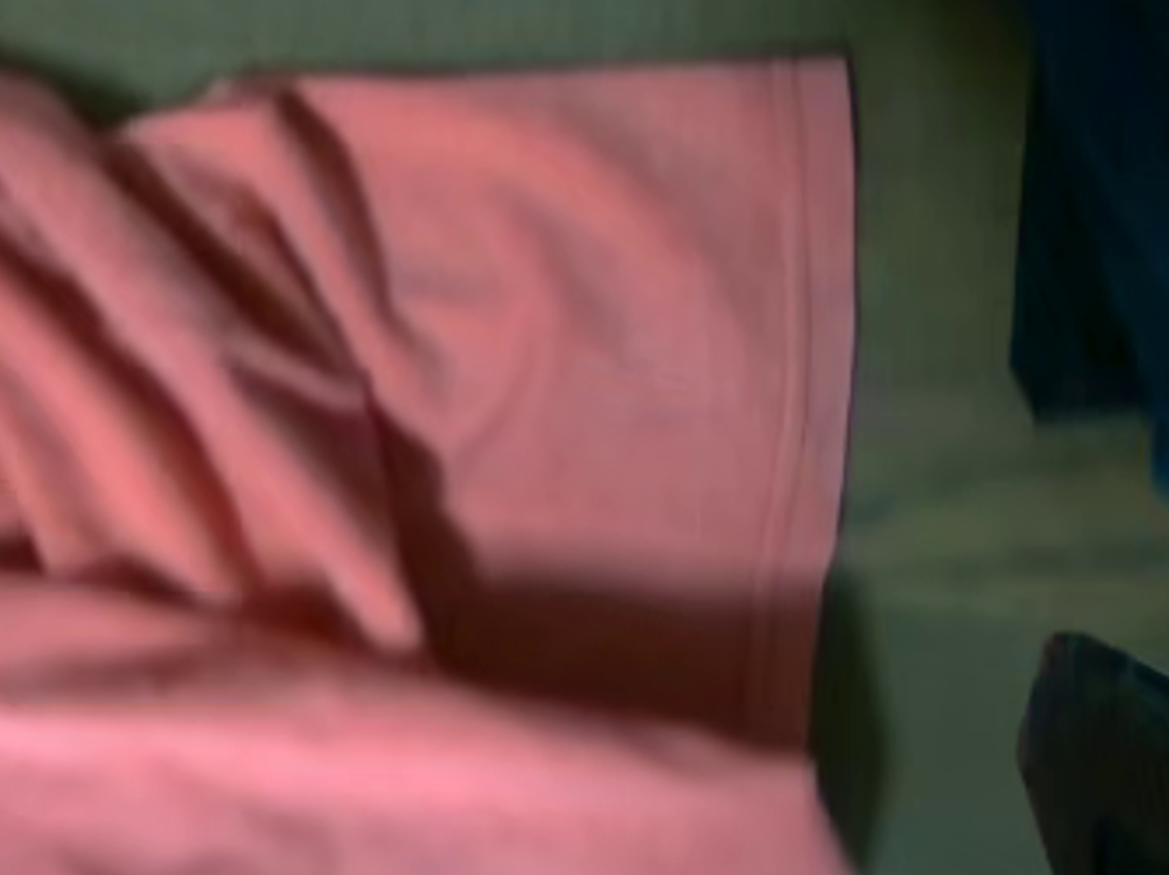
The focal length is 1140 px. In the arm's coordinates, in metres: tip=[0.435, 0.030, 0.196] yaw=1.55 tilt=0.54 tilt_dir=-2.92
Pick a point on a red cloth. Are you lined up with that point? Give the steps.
Red cloth: pixel (274, 418)
Spot straight below the gripper: (573, 529)
Gap right in the picture ~ -0.072 m
Gap up in the picture ~ 0.029 m
Picture right, in the arm's axes = (cos(yaw), sin(yaw)) = (cos(1.55), sin(1.55)) = (0.021, 1.000)
Picture up, in the arm's axes = (-sin(yaw), cos(yaw)) = (-1.000, 0.021)
Move = gap right * picture right + gap up * picture up = -0.072 * (0.021, 1.000) + 0.029 * (-1.000, 0.021) = (-0.031, -0.071) m
New position = tip + move = (0.435, 0.030) + (-0.031, -0.071) = (0.404, -0.041) m
Distance to move = sqrt((-0.031)**2 + (-0.071)**2) = 0.077 m
Lined up (within 0.02 m)? 0.077 >= 0.02, so no
